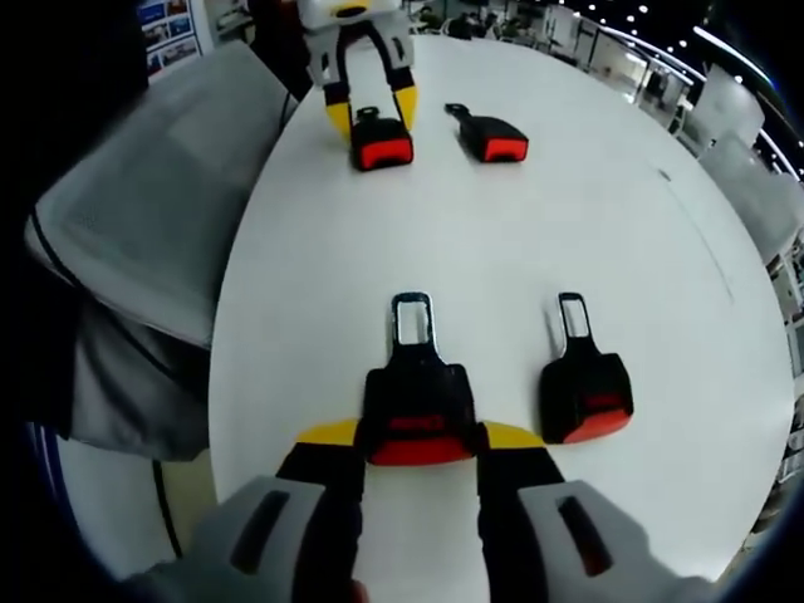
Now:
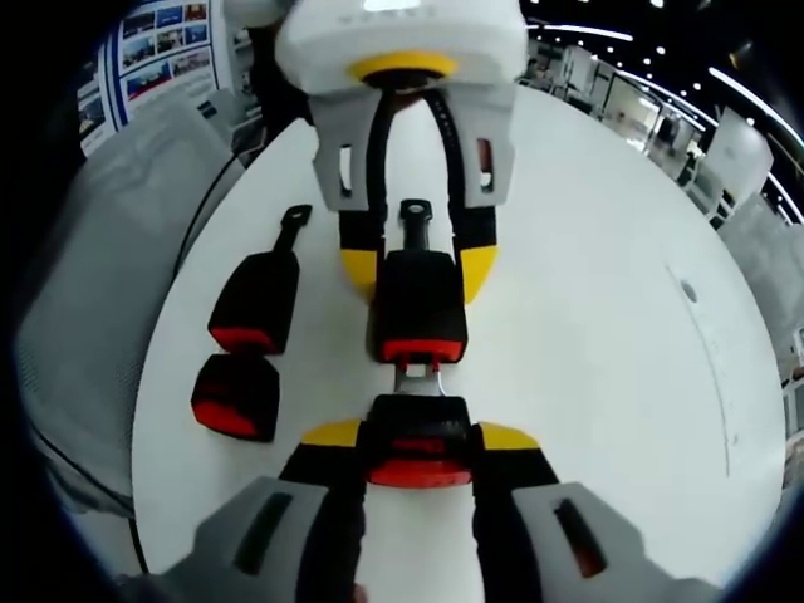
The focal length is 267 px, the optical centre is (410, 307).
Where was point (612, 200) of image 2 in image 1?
[594, 117]
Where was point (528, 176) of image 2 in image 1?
[527, 98]
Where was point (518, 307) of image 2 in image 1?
[540, 151]
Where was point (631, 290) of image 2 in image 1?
[614, 160]
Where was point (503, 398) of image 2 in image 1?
[547, 185]
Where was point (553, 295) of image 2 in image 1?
[560, 150]
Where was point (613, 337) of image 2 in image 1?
[607, 176]
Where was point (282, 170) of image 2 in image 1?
hidden
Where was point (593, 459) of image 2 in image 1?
[618, 228]
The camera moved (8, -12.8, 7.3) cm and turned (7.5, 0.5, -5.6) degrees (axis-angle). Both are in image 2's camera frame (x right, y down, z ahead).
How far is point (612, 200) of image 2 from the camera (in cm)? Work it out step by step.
Same point in image 1: (594, 117)
Lens distortion: too large to triangulate
Depth by eye: about 30.8 cm
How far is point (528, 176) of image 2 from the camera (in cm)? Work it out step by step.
Same point in image 1: (527, 98)
Lens distortion: too large to triangulate
Depth by eye: about 30.7 cm
